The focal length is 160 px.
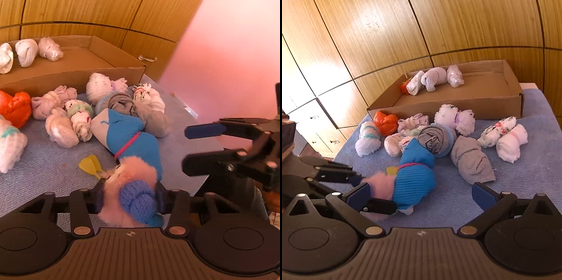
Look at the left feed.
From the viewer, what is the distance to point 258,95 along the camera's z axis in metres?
0.535

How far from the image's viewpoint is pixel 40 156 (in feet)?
0.498

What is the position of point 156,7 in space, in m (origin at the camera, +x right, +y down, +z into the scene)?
(0.063, -0.457, 0.414)

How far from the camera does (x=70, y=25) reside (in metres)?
0.303

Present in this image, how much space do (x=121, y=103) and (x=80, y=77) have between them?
84 millimetres

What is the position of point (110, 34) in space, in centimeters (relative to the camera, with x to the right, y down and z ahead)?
(-8.7, -32.3, 40.7)

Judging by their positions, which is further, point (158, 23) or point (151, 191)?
point (158, 23)

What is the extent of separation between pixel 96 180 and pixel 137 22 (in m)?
0.506

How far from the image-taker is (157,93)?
0.952 ft

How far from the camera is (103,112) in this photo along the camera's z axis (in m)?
0.169

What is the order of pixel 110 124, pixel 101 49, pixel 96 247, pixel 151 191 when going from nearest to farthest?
pixel 96 247 < pixel 151 191 < pixel 110 124 < pixel 101 49

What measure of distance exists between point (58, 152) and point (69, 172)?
0.028 meters

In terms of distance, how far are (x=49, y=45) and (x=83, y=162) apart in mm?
282

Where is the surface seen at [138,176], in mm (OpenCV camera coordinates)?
(-1, 28, 122)

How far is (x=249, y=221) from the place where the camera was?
5.6 cm

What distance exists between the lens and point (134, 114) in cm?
19.5

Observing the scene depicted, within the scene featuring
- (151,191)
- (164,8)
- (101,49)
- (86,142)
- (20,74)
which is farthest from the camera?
(164,8)

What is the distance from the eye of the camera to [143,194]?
109mm

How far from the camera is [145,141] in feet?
0.526

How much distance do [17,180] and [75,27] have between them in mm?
389

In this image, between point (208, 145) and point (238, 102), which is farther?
point (238, 102)

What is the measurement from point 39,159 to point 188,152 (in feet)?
0.703

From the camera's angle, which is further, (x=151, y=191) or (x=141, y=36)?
(x=141, y=36)
